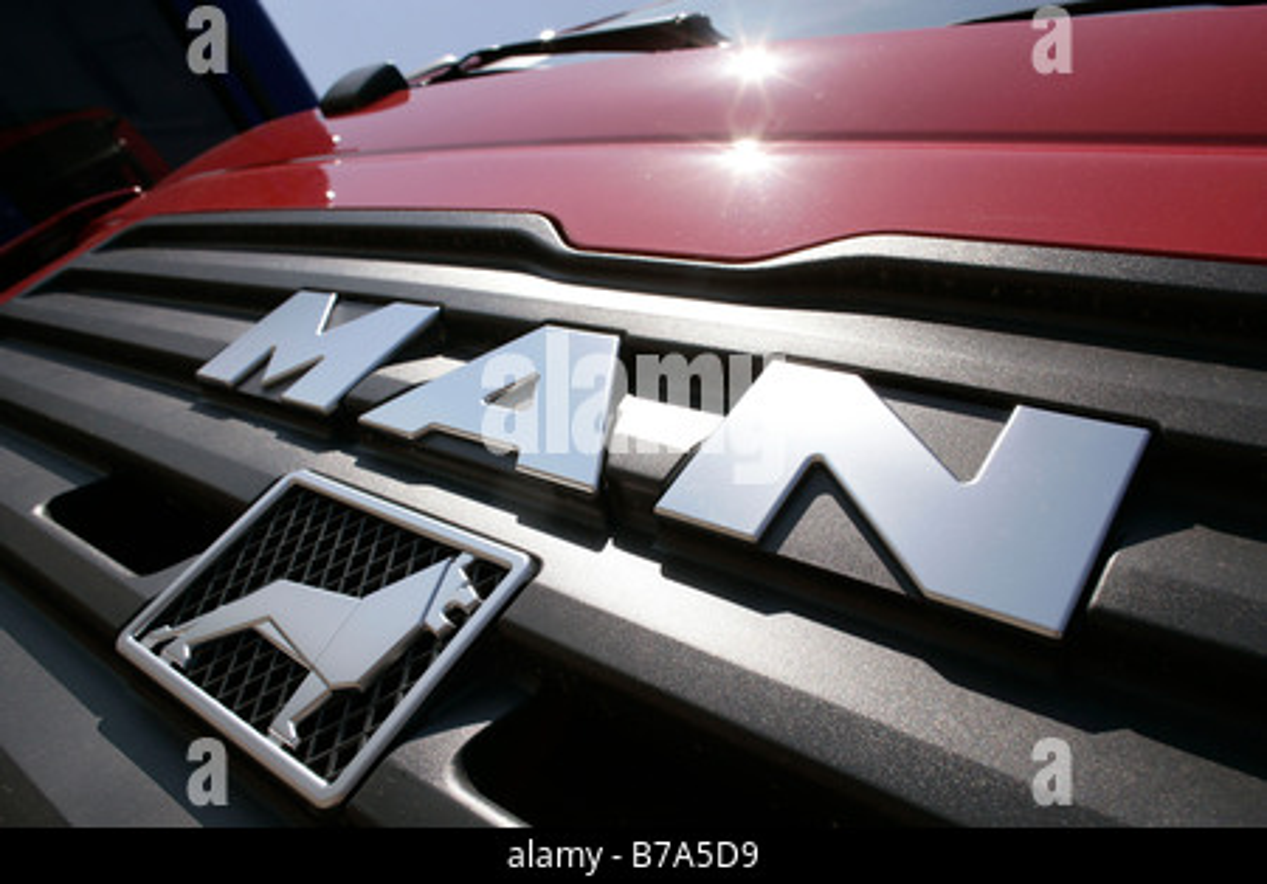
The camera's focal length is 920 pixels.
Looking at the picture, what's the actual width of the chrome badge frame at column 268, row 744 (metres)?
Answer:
0.148 metres
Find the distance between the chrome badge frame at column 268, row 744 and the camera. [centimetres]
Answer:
33.2 centimetres
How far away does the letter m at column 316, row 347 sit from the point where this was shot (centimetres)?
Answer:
48.3 centimetres
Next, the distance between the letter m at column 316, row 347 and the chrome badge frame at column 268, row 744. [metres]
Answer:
0.221 metres
